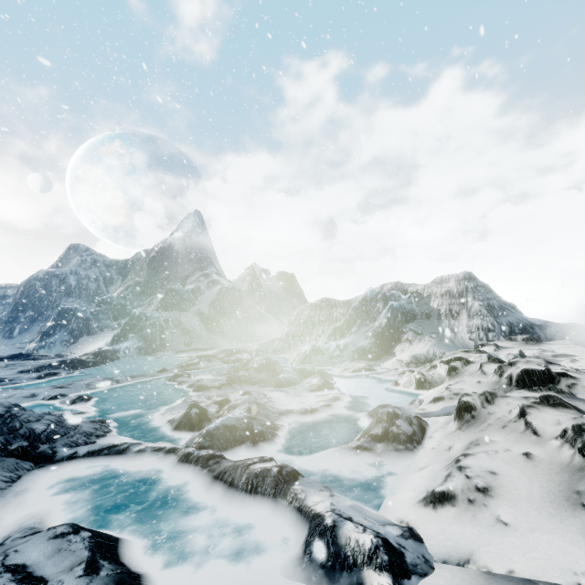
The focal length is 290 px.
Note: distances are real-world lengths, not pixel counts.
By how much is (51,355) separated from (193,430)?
38312 mm

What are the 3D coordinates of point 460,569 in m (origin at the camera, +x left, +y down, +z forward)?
(-1.63, 2.69, 2.83)

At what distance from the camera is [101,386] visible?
1498cm

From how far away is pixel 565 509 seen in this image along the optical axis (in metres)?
3.05

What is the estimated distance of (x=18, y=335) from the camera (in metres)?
71.6

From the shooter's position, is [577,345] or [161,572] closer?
[161,572]

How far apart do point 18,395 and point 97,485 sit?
1117 cm

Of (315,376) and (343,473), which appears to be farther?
(315,376)

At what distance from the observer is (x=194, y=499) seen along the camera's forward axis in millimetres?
4793

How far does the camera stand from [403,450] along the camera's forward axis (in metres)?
5.69

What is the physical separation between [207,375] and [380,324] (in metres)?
11.7

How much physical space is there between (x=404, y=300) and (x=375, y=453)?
18.2m

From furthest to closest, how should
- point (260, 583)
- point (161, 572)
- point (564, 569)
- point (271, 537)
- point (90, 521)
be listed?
point (90, 521), point (271, 537), point (161, 572), point (260, 583), point (564, 569)

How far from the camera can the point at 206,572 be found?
3.38 metres

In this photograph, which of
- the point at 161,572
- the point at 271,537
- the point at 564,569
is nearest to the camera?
the point at 564,569

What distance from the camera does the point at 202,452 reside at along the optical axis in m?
5.93

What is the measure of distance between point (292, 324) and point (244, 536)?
2490cm

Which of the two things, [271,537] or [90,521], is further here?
[90,521]

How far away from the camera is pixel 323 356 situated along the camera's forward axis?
18406 millimetres

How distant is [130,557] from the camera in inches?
138

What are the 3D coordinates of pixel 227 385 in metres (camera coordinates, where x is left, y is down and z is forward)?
(2.79, 3.97, 12.51)

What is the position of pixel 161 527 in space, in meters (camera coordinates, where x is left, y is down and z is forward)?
(1.95, 3.50, 4.35)

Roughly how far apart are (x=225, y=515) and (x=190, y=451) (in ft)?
6.71
